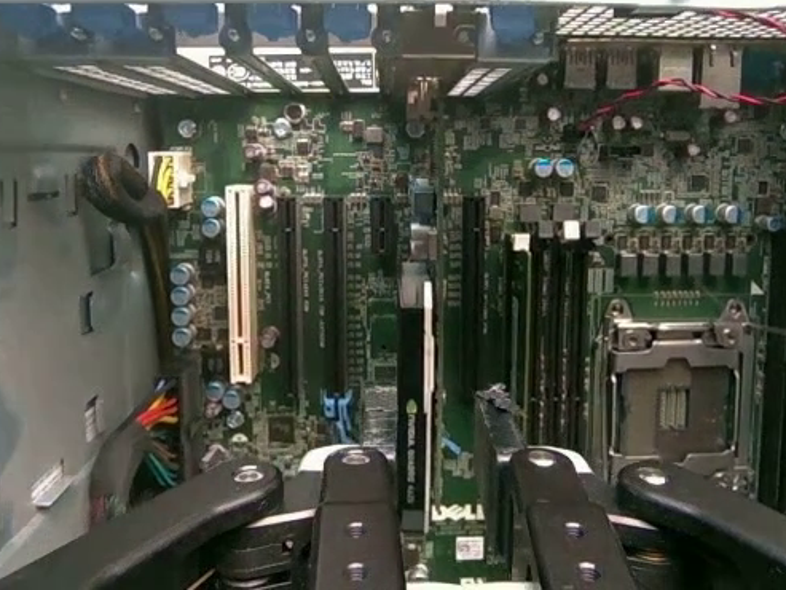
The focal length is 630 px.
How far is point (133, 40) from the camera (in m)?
0.165
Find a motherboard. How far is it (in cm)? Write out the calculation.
Pixel: (542, 247)
Endpoints: (201, 357), (773, 278)
Size in pixels = √((773 − 201)² + (357 − 278)²) = 577 px
True size ≈ 26.5 cm
Distance from the camera = focal length × true size ÷ size in pixels = 630 × 26.5 ÷ 577 = 28.9 cm
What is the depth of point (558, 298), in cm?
28.4
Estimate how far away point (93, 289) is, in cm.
22.6
